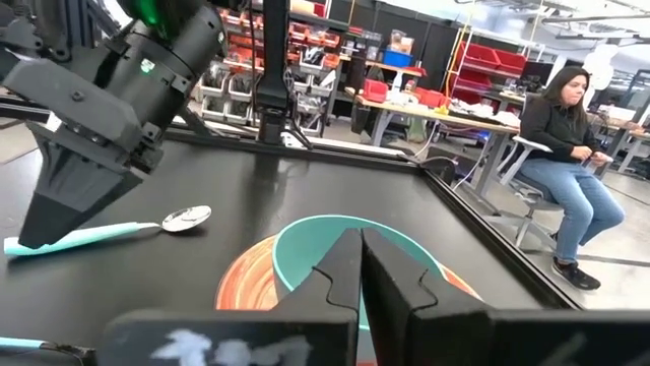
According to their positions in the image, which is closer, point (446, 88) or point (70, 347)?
point (70, 347)

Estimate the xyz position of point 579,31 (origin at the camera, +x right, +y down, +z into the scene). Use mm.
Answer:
(3392, -2060, 4366)

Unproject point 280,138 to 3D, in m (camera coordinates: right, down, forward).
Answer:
(-0.100, -0.100, 0.716)

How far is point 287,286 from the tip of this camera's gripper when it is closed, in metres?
0.135

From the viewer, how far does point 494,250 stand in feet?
1.670

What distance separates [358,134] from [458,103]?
969 millimetres

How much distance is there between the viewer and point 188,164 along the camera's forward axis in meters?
0.569

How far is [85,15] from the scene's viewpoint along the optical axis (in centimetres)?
56.3

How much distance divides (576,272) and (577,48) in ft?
12.118

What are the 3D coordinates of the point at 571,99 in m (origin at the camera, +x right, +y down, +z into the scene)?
(1.568, -0.548, 2.085)

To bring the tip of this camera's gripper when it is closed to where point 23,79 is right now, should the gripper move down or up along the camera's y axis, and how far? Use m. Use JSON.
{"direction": "up", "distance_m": 0.067}

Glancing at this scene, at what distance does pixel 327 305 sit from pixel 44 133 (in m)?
0.231

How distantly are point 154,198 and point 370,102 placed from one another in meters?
2.001

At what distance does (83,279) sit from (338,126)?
334.2 cm

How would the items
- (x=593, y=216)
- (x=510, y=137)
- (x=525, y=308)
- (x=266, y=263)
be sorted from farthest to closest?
(x=510, y=137), (x=593, y=216), (x=525, y=308), (x=266, y=263)

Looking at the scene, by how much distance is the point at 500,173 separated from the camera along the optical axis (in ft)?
8.168

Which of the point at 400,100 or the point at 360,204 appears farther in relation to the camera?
the point at 400,100

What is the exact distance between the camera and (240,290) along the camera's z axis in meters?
0.296

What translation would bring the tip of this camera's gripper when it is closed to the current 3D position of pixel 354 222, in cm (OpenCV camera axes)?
(1.9, 2.0, 23.1)

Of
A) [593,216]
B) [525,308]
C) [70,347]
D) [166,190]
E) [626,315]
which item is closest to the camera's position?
[626,315]

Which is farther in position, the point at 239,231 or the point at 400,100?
the point at 400,100

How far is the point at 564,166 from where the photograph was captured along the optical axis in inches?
82.76

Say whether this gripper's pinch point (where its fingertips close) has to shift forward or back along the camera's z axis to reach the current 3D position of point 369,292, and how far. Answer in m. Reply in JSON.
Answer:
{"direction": "back", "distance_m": 0.022}

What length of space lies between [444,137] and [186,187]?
12.775 ft

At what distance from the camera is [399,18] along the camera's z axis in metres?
3.920

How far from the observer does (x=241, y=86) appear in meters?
2.214

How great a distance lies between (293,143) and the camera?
2.398 feet
